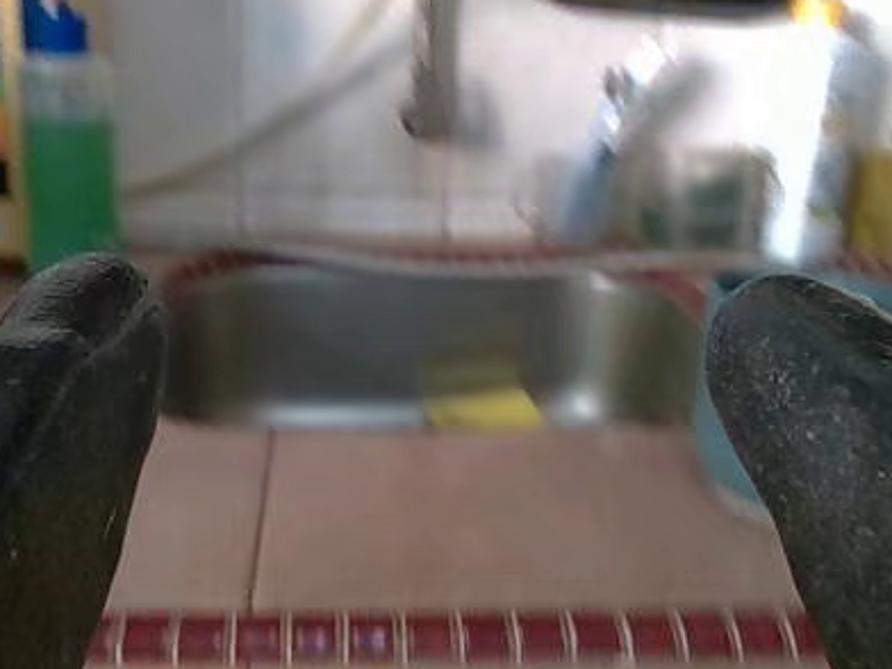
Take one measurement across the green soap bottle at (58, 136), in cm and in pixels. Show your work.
Real size ≈ 5.2 cm
Endpoints: (25, 138), (111, 134)
Size in pixels = √((111 − 25)² + (138 − 134)²) = 86 px
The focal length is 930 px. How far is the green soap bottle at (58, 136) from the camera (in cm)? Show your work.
Depth = focal length × real size / size in pixels = 930 × 5.2 / 86 = 56.2 cm
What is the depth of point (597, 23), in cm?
82.4
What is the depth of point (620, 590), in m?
0.336
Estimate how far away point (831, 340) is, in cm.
8.4
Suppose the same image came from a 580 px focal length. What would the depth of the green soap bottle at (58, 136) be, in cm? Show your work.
Depth = focal length × real size / size in pixels = 580 × 5.2 / 86 = 35.1 cm
